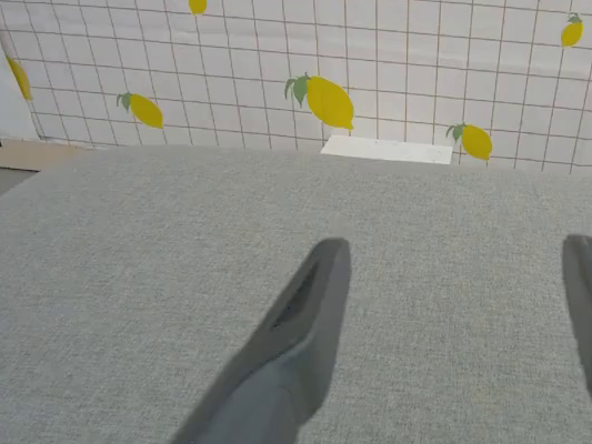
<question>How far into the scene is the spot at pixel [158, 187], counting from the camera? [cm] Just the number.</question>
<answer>44.3</answer>
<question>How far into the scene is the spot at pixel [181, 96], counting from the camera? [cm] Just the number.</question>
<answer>105.7</answer>
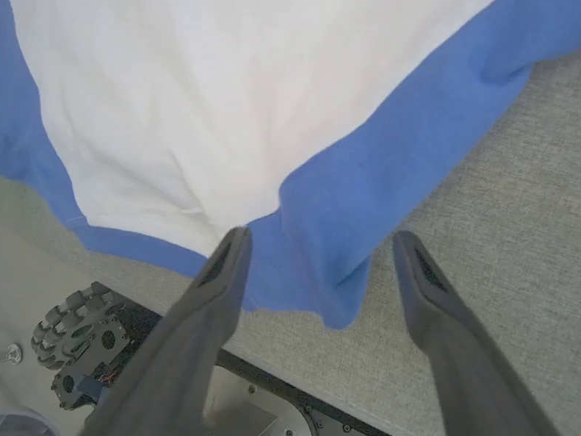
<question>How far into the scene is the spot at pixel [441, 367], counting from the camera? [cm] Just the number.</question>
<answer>7.4</answer>
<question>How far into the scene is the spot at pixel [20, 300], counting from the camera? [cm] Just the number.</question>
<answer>89.8</answer>
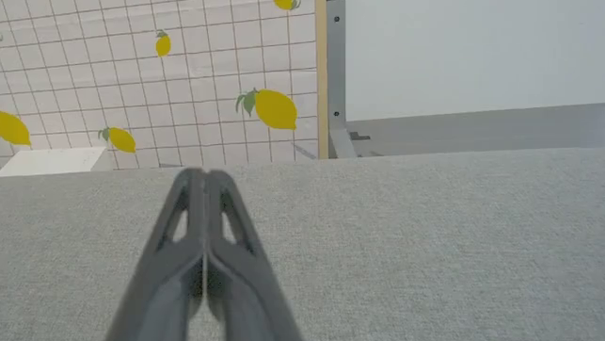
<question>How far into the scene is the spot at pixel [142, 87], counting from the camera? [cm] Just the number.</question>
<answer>89.4</answer>
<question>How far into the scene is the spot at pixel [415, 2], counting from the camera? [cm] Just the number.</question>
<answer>102.1</answer>
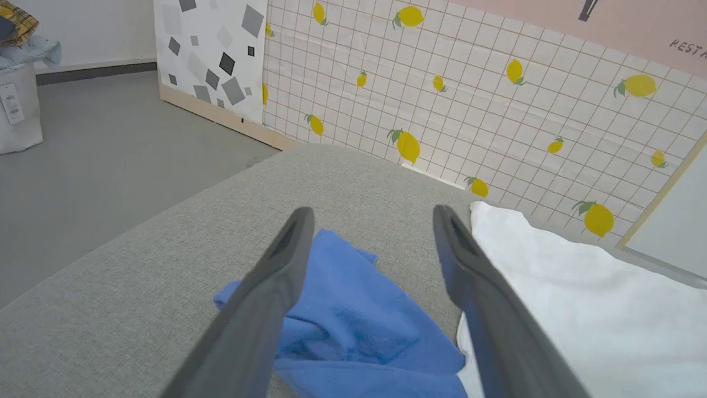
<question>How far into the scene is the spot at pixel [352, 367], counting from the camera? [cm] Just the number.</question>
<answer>18.3</answer>
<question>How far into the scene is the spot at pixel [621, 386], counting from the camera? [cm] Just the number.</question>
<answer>22.6</answer>
